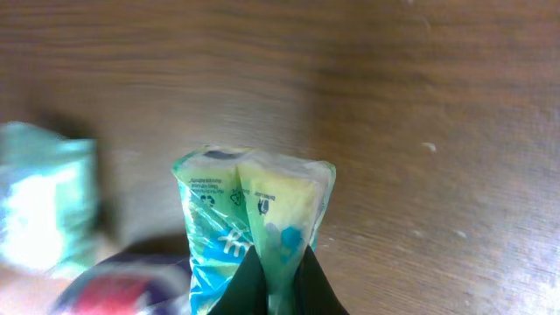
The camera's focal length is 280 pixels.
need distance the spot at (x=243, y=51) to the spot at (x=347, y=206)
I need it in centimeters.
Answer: About 8.3 centimeters.
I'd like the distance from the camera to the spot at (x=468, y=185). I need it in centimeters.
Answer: I'd say 10.0 centimeters.
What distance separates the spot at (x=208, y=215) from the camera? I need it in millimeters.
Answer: Its depth is about 94 millimeters.
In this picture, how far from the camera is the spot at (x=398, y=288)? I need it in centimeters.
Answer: Depth: 12.6 centimeters.
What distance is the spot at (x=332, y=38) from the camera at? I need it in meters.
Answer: I'd estimate 0.106 meters.
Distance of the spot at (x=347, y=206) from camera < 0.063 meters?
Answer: Nope
